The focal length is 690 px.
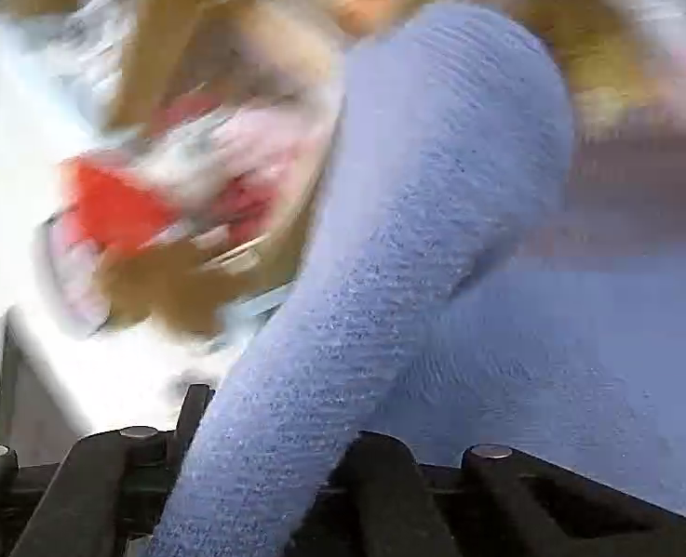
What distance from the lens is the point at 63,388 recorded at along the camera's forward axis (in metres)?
1.81

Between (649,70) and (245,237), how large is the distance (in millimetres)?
426

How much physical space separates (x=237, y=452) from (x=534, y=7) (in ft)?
1.64

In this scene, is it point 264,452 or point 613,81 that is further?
point 613,81

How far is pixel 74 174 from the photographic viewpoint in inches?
29.38

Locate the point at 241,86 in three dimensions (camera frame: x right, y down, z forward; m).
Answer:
(-0.110, -0.213, 0.745)

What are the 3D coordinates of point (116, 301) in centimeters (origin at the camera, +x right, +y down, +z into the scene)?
(-24.2, 2.6, 72.1)

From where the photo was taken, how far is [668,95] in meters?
0.45

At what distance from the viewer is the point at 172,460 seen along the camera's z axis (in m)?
0.09

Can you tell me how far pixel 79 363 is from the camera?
1.67 m

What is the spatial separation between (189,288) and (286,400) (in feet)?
2.16

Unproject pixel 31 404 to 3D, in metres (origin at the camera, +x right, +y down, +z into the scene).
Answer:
(-0.982, 0.416, 2.040)

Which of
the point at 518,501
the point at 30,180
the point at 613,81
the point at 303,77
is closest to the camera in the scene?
the point at 518,501

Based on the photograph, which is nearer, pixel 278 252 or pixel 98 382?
pixel 278 252

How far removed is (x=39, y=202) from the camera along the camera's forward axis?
61.21 inches

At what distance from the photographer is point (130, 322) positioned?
0.74 metres

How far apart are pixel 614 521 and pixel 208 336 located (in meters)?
0.68

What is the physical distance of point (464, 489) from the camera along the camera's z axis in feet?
0.28

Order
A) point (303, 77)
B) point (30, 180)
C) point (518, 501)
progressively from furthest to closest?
point (30, 180) > point (303, 77) > point (518, 501)

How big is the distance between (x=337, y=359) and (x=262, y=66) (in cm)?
67.6

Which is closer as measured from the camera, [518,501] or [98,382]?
[518,501]

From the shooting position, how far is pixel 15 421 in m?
2.23
